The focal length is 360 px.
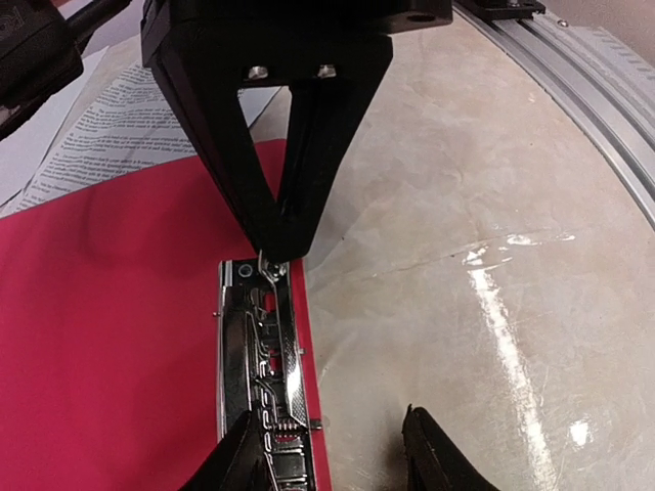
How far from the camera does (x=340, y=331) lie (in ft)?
0.399

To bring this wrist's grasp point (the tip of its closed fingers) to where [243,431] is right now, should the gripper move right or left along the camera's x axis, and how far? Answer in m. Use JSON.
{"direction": "left", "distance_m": 0.022}

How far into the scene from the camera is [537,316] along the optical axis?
11.0cm

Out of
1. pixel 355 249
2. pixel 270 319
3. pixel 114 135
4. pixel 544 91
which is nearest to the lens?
pixel 270 319

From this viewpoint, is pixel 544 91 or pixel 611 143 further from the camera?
pixel 544 91

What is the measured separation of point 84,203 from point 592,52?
0.363 m

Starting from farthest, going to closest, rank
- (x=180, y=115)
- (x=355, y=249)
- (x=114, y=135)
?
(x=114, y=135)
(x=355, y=249)
(x=180, y=115)

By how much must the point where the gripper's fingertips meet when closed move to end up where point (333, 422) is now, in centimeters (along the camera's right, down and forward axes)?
(0.0, 0.5, 1.1)

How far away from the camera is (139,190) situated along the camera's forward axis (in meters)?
0.178

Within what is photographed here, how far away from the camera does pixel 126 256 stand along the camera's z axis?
5.99 inches

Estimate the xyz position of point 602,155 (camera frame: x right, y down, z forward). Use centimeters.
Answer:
(13.8, -4.5, 14.2)

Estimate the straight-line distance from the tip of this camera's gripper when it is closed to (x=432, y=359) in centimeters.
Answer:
3.9

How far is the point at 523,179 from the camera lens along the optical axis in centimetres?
14.2

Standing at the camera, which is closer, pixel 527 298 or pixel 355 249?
pixel 527 298

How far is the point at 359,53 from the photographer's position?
9.4cm

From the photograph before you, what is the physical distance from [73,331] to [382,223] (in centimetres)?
14.7

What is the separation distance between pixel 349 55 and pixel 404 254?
0.241ft

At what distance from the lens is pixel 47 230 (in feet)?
0.584

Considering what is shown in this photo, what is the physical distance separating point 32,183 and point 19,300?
12.9cm

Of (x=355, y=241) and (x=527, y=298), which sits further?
(x=355, y=241)

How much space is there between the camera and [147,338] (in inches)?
4.98

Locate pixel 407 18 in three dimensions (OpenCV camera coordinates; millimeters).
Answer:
(20, -57, 78)

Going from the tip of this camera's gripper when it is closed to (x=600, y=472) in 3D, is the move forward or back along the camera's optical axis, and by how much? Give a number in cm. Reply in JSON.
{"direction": "back", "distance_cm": 1.8}

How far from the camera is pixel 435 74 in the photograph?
0.642 feet

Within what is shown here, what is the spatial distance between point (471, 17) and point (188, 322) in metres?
0.295

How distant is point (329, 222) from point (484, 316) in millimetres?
71

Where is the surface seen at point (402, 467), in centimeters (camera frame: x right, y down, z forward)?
(2.2, 6.7, 9.3)
